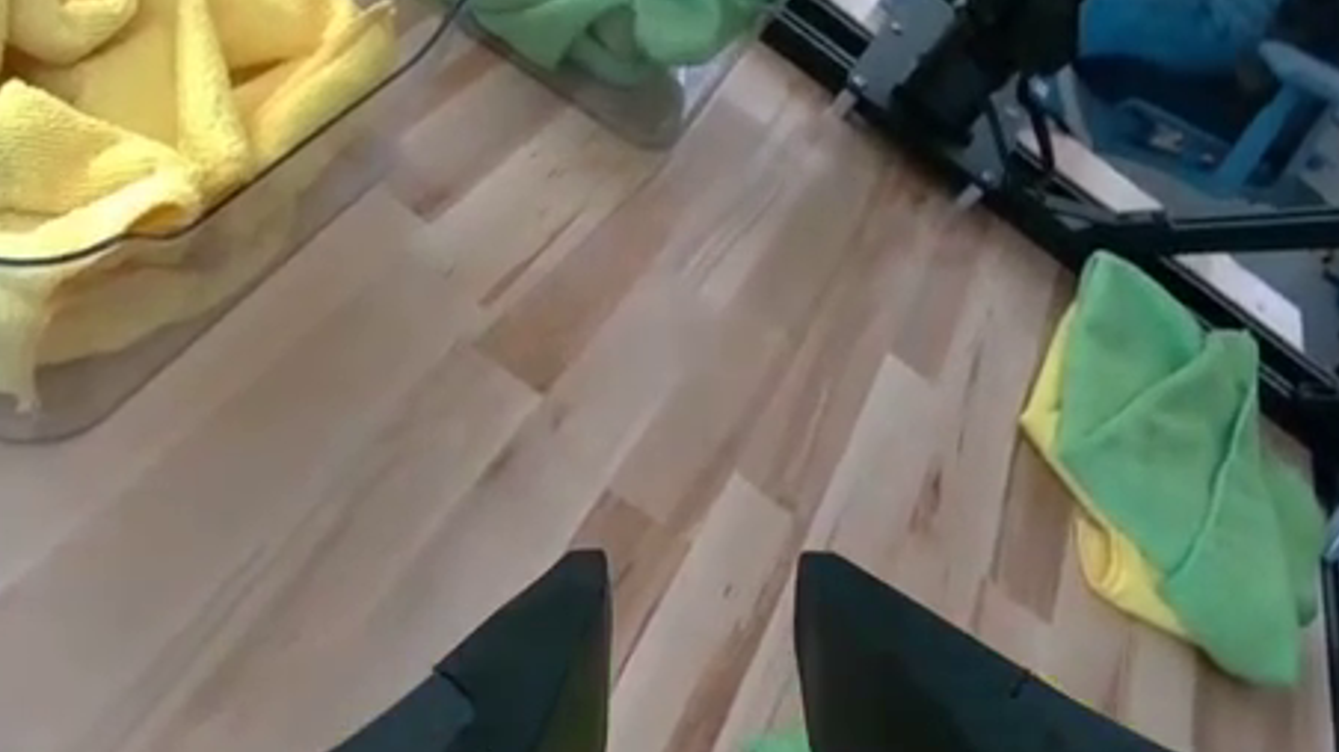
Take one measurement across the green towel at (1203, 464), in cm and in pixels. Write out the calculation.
Physical span: about 21.8 cm
Edges: (1080, 303), (1314, 608)
Apparent span = sqrt((1314 - 1080)^2 + (608 - 303)^2) = 384 px
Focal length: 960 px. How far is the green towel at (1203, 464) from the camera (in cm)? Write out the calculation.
Distance from the camera = focal length * physical span / apparent span = 960 * 21.8 / 384 = 54.5 cm
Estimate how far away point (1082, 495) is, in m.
0.52
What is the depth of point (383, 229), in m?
0.43
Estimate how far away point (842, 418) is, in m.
0.49
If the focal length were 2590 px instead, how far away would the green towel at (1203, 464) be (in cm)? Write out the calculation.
Distance from the camera = focal length * physical span / apparent span = 2590 * 21.8 / 384 = 147.0 cm
